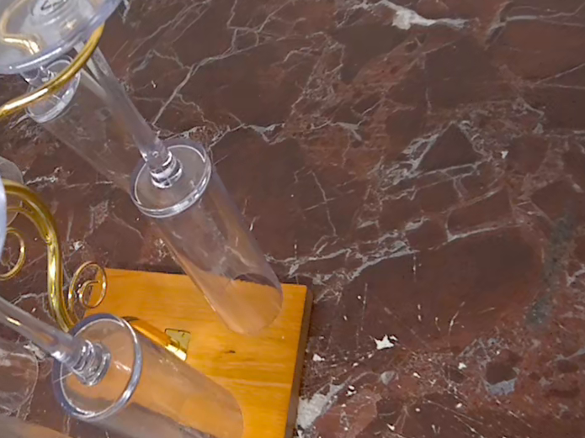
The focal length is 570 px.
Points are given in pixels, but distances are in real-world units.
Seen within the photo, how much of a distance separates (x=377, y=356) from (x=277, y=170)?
18.4cm

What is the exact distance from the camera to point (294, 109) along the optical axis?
57.2cm

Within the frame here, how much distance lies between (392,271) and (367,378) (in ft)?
0.261

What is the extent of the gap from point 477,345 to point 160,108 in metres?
0.392

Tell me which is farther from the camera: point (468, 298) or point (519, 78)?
point (519, 78)

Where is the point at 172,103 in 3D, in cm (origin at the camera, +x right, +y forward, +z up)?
(-14.2, 63.2, 12.3)

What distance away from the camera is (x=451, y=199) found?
1.593 ft

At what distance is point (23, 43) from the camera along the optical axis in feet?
0.619

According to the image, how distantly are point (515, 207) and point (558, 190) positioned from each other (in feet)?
0.096

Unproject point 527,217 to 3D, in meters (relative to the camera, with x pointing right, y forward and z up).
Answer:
(0.160, 0.463, 0.002)

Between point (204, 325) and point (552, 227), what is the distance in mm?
266

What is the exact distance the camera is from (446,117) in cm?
51.8

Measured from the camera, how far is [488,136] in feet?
1.634

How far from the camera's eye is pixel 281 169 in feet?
1.793

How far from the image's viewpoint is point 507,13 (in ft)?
1.784

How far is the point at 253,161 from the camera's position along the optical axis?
0.561 metres

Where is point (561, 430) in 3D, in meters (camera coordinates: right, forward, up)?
(0.155, 0.402, -0.120)

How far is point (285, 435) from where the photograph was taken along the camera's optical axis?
429 mm

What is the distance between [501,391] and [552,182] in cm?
14.9
